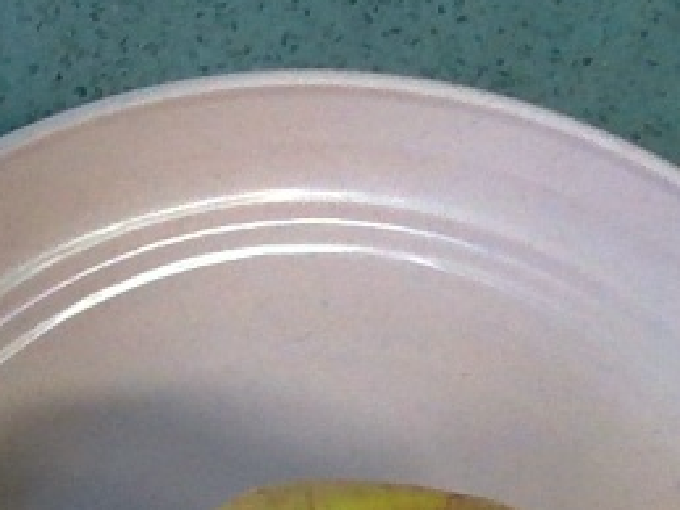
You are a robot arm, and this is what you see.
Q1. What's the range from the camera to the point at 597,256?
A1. Judging by eye, the point at 597,256 is 7in from the camera.

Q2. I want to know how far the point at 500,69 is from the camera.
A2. In camera coordinates, the point at 500,69 has a depth of 9in.

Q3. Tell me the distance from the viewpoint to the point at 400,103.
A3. The point at 400,103 lies at roughly 7in from the camera.

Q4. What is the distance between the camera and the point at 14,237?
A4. Judging by eye, the point at 14,237 is 6in from the camera.

